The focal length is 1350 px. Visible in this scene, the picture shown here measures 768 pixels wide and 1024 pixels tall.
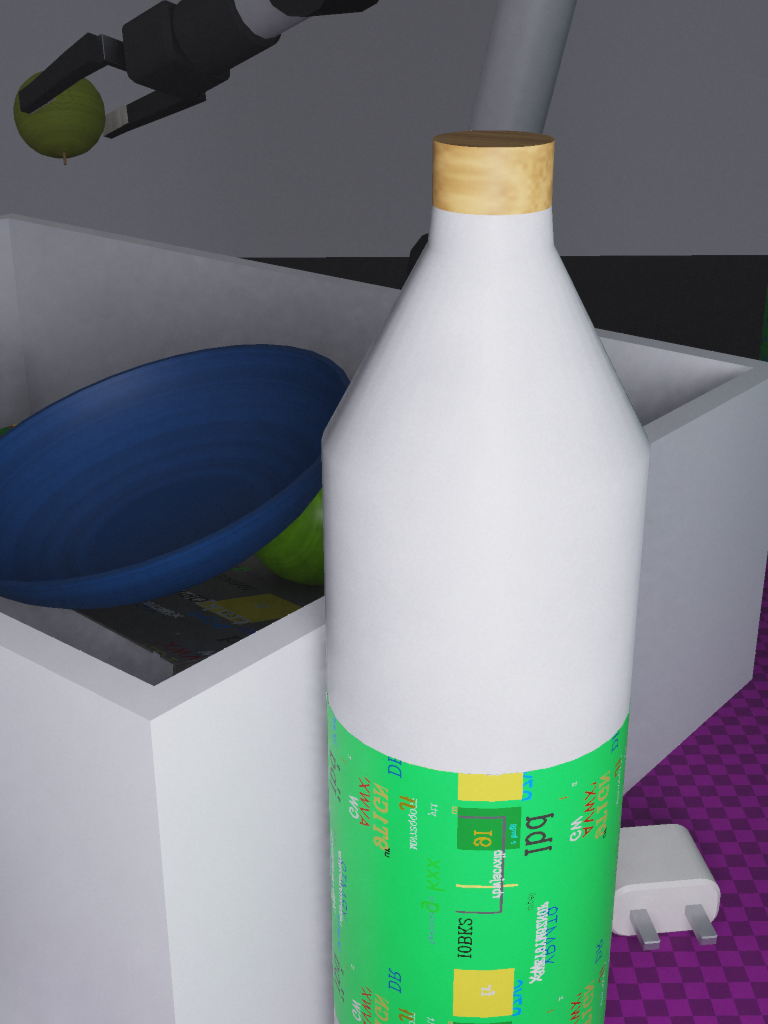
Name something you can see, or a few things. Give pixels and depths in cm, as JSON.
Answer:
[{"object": "bowl", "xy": [162, 474], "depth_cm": 62.9}]

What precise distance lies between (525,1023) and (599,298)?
4.213m

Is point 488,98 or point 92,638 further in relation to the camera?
point 488,98

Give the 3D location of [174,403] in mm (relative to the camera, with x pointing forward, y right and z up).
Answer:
(644, -100, 52)

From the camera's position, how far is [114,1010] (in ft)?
1.365

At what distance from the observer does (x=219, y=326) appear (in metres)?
0.863

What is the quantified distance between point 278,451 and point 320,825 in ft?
0.730

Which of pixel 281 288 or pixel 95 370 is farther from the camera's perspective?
pixel 95 370

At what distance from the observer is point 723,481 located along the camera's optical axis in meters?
0.609

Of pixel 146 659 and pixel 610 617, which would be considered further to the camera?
pixel 146 659

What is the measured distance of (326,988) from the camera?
0.454 metres

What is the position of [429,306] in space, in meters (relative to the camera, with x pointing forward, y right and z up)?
(0.332, 0.011, 0.051)

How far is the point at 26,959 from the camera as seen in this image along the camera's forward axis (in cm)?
44.4

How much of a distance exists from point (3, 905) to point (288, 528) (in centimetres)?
21.4

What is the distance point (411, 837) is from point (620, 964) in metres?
0.185

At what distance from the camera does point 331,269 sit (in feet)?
15.913

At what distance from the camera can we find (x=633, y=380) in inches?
26.76

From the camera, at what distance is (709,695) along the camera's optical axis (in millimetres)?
663
